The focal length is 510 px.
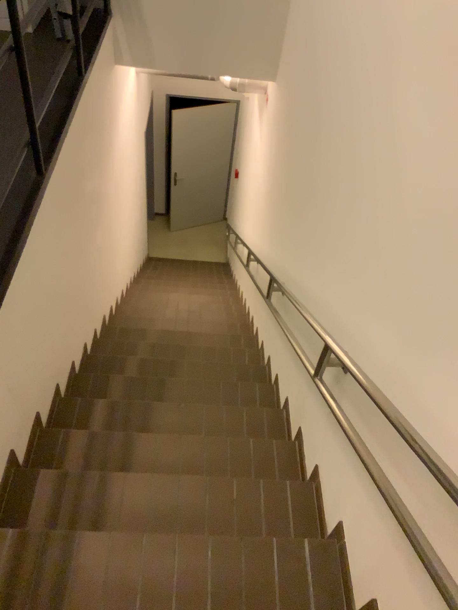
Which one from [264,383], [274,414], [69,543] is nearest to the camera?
[69,543]

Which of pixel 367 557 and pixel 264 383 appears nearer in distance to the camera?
pixel 367 557

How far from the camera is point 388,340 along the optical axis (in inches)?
55.7

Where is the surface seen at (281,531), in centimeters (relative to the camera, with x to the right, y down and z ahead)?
(19, 83, 183)

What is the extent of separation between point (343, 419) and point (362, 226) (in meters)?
0.63

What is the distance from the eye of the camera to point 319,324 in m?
2.15

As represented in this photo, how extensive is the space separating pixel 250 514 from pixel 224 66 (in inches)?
122

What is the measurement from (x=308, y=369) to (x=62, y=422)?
1.16m

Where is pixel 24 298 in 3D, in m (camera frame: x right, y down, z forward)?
(-0.77, 0.00, 1.93)

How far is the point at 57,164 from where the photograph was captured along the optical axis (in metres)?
2.28

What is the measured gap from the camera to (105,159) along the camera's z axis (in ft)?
11.4

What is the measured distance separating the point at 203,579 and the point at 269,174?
293cm

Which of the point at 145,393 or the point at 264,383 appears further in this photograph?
the point at 264,383

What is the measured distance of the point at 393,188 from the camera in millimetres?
1441

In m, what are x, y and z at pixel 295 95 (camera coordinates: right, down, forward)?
(0.40, -1.19, 3.00)

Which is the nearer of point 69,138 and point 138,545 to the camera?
point 138,545

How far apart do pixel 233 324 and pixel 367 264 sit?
2651mm

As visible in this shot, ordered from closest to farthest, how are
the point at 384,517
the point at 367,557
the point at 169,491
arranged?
the point at 384,517
the point at 367,557
the point at 169,491

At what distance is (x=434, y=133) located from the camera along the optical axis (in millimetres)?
1194

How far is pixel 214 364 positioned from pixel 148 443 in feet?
3.45

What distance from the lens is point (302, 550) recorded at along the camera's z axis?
1.66 meters

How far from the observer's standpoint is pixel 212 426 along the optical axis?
249cm

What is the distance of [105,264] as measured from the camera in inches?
148
